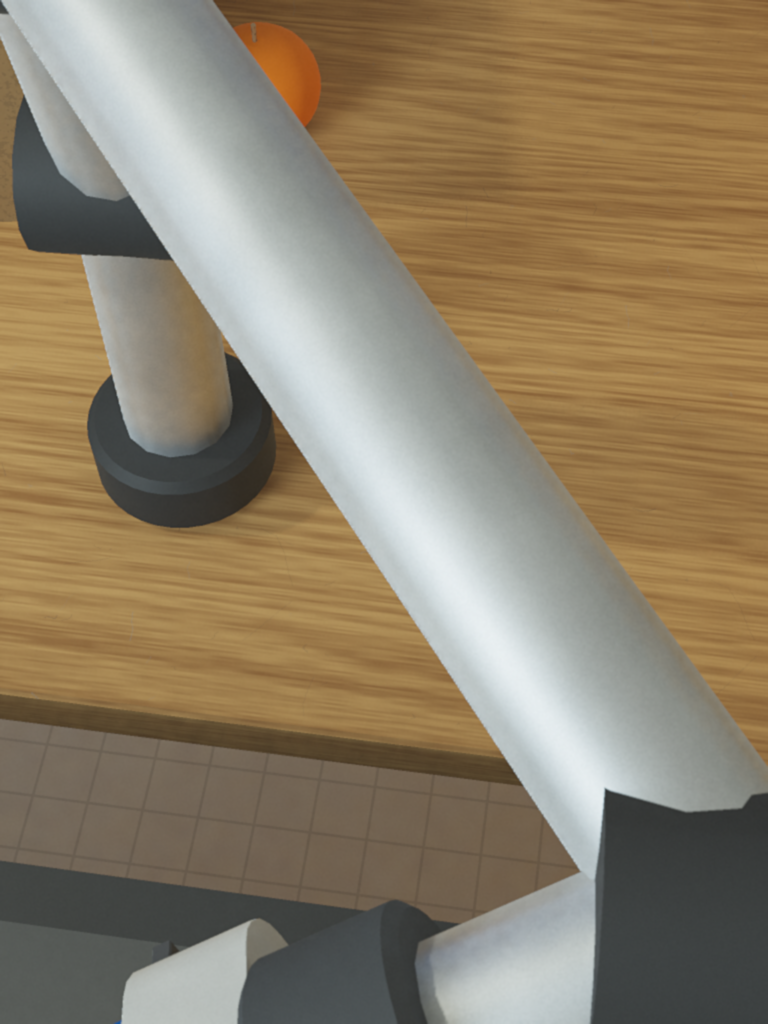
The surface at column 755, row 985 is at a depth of 336 millimeters.
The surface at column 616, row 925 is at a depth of 338 millimeters.
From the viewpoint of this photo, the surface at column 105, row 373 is 789 millimeters away.
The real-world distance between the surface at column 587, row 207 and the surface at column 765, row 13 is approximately 180 millimeters.
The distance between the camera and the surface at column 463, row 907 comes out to 1332 millimeters.
